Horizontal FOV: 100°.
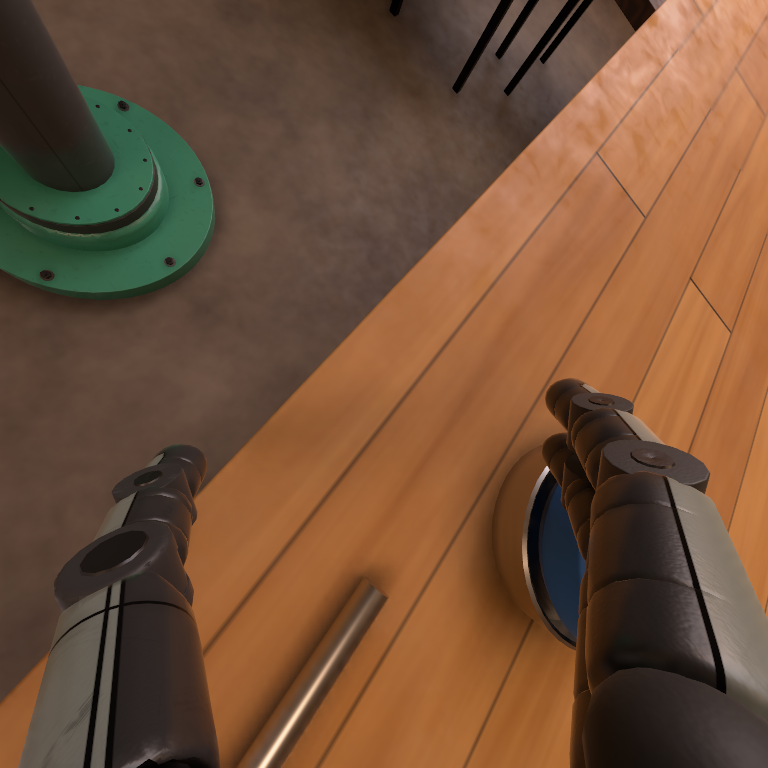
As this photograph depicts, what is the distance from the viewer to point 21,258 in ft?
2.354

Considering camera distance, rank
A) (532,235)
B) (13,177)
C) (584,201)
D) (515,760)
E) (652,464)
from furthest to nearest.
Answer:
(13,177) → (584,201) → (532,235) → (515,760) → (652,464)

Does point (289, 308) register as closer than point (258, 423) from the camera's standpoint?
No

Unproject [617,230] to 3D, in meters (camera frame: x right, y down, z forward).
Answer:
(0.215, -0.141, 0.296)

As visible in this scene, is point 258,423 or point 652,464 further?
point 258,423

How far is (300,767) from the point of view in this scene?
0.153 m

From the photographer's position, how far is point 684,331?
31.3cm

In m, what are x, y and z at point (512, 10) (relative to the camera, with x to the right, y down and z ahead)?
(0.607, -1.765, 1.520)

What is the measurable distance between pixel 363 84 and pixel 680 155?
4.022 ft

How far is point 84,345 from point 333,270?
0.670 meters

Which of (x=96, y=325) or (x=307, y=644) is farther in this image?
(x=96, y=325)

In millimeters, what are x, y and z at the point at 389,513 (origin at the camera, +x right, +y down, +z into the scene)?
(3, 74, 184)

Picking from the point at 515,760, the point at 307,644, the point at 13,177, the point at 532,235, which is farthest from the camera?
the point at 13,177

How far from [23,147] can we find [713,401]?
1.097 m

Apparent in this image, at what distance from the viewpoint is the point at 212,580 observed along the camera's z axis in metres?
0.150

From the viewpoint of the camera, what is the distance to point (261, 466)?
16.4 cm

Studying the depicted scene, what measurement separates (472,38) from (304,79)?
0.868 m

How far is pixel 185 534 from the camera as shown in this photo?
3.42 inches

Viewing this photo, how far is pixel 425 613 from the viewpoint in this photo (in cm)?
18.4

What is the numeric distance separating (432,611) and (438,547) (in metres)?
0.035

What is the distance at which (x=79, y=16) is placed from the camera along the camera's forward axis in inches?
34.03

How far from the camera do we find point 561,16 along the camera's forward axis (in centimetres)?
115.9

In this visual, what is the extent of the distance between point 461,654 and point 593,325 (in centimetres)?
25.6
